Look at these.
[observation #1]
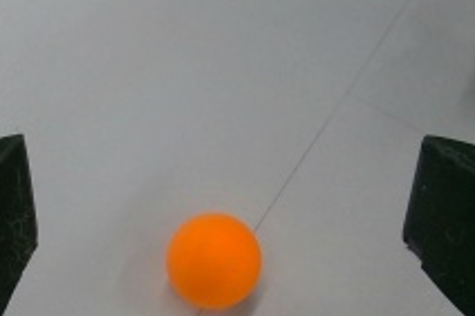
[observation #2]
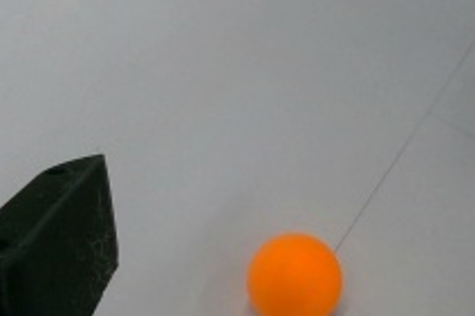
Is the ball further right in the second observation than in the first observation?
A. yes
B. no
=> A.
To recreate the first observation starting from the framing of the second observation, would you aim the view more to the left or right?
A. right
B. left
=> A.
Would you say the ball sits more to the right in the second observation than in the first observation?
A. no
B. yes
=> B.
